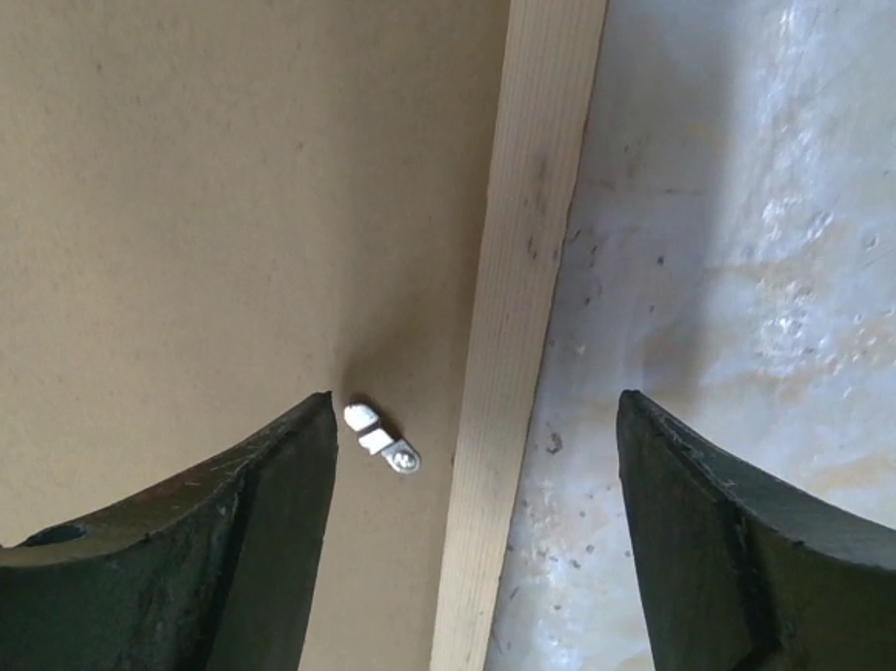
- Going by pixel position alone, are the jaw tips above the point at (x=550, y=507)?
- Yep.
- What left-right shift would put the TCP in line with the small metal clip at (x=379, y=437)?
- 2.5 cm left.
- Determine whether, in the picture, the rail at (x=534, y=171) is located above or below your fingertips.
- Above.
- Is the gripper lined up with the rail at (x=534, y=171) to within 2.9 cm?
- Nope.
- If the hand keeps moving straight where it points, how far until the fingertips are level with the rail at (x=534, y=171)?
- 2.9 cm.
